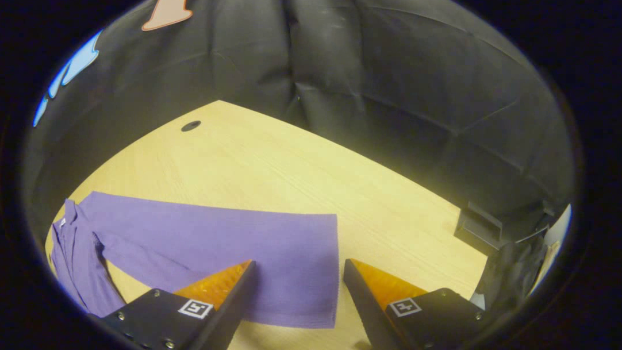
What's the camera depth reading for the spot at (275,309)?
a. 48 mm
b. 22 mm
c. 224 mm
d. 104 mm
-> d
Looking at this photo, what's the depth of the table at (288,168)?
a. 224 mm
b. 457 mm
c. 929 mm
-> a
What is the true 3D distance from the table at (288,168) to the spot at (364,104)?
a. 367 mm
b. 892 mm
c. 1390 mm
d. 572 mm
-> a
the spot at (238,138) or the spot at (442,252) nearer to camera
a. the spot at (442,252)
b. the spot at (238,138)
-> a
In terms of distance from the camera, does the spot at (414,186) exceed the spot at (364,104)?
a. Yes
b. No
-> b
